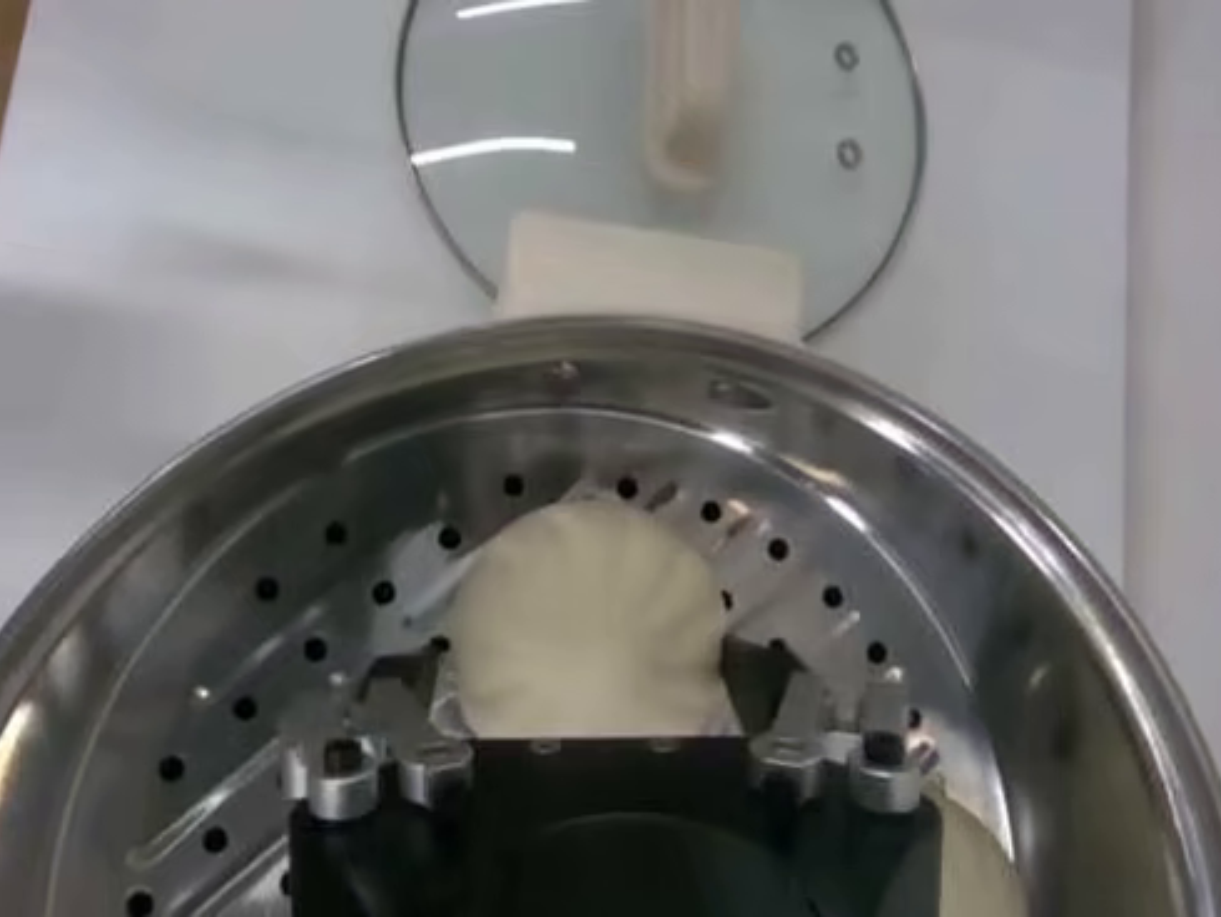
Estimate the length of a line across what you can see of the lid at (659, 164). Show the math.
True size ≈ 27.2 cm
Edges: (414, 164), (920, 164)
Apparent size = 920 - 414 = 506 px
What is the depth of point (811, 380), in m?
0.193
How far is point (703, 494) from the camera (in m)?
0.238
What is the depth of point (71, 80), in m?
0.393
